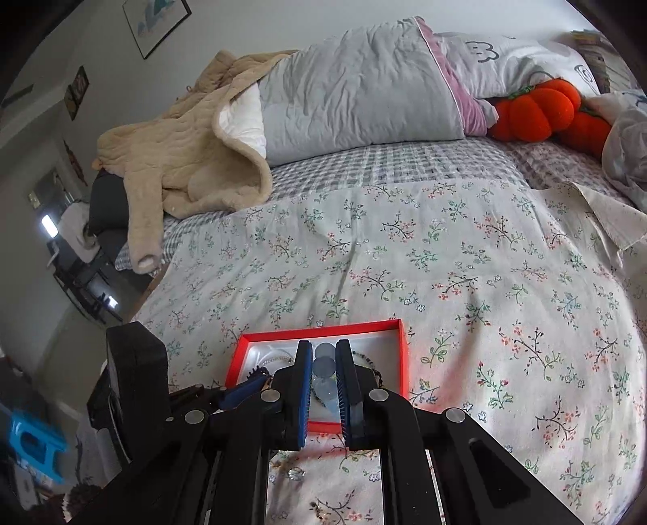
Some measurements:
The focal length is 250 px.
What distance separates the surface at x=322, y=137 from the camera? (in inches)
around 24 in

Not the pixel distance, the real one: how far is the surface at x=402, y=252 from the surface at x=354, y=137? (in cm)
around 42 cm

